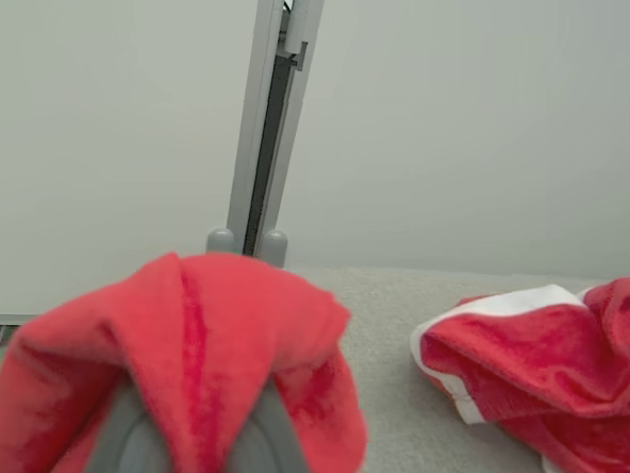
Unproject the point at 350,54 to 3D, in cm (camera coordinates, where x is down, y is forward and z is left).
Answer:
(-22.5, 69.0, -4.0)

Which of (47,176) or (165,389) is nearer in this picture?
(165,389)

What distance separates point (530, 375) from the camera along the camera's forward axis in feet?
0.846

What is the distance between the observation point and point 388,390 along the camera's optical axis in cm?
32.7

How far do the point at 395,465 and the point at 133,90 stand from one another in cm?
53.2

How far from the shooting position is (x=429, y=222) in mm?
844

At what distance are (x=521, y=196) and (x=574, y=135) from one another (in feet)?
0.344

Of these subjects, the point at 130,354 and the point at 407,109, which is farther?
the point at 407,109

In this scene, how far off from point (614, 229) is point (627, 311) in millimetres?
777

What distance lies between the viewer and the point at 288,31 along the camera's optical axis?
65.8 cm

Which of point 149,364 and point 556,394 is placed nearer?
point 149,364

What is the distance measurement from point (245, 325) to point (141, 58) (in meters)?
0.616

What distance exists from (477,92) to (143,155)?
1.480 feet

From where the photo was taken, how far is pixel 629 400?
9.39 inches

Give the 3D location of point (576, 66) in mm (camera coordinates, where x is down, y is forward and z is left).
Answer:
(-222, 782, -338)

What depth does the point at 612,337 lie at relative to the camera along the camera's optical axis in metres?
0.245

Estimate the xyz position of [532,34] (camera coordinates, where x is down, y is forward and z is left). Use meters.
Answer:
(-0.254, 0.742, -0.268)

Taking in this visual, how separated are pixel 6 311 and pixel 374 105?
1.989 feet

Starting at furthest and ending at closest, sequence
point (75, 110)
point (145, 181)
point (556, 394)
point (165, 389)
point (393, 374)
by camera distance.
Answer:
point (145, 181) > point (75, 110) > point (393, 374) > point (556, 394) > point (165, 389)

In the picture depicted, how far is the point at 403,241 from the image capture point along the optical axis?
0.851 m

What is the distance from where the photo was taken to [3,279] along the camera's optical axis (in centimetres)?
68.3

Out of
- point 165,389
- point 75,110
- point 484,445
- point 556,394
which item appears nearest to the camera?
point 165,389

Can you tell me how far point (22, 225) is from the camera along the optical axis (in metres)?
0.656
